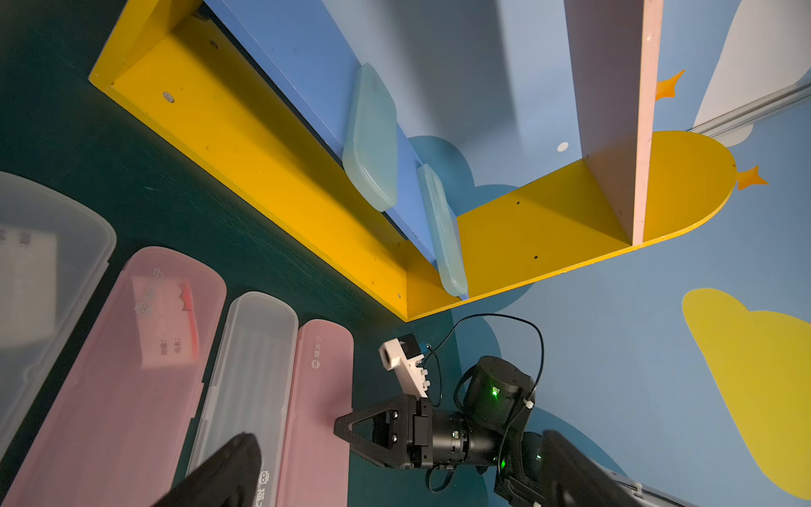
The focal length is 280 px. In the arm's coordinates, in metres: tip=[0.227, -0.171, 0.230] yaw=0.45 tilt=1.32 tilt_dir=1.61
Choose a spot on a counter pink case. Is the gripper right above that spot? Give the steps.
Counter pink case: pixel (102, 456)
Spot straight below the gripper: (133, 466)
Offset right in the image ~ -0.019 m
Offset up in the image ~ 0.005 m
Image right, in the arm's axes = (cos(yaw), sin(yaw)) = (cos(0.45), sin(0.45)) = (0.900, 0.435)
Image up, in the arm's axes = (-sin(yaw), cos(yaw)) = (-0.435, 0.900)
Move = offset right * image right + offset up * image up = -0.019 * (0.900, 0.435) + 0.005 * (-0.435, 0.900) = (-0.019, -0.004) m
Goal = tip + move = (0.227, -0.171) + (-0.019, -0.004) = (0.208, -0.175) m
Length of the move = sqrt((-0.019)**2 + (-0.004)**2) = 0.019 m
Lined up (within 0.02 m)? 0.019 < 0.02, so yes
